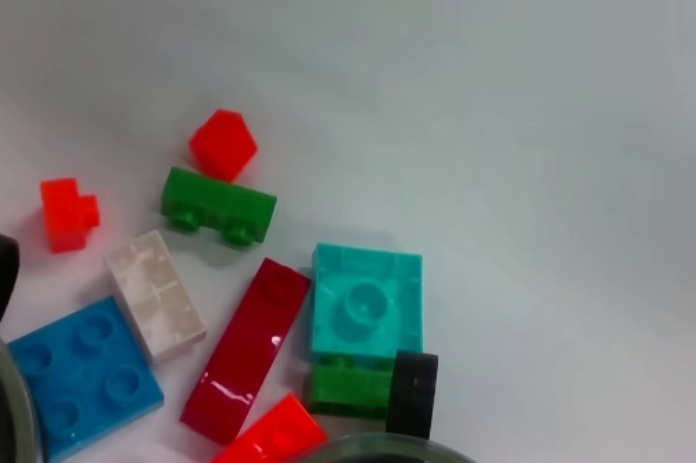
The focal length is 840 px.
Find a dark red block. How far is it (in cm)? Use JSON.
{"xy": [233, 376], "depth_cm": 22.2}
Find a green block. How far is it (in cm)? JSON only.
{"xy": [196, 203], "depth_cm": 23.6}
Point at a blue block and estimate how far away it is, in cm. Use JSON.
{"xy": [82, 363], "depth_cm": 21.3}
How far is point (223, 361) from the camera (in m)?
0.223
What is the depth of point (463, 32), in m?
0.306
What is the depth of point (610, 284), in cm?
27.1
